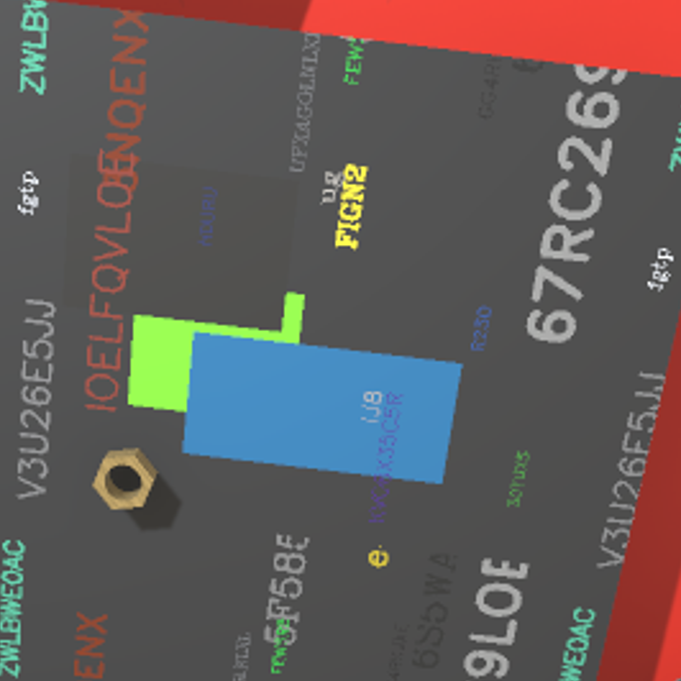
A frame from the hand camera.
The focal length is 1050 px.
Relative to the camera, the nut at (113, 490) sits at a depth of 18.9 cm.
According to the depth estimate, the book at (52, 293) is 18.4 cm from the camera.
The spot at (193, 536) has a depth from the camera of 19.3 cm.
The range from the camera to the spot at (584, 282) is 18.6 cm.
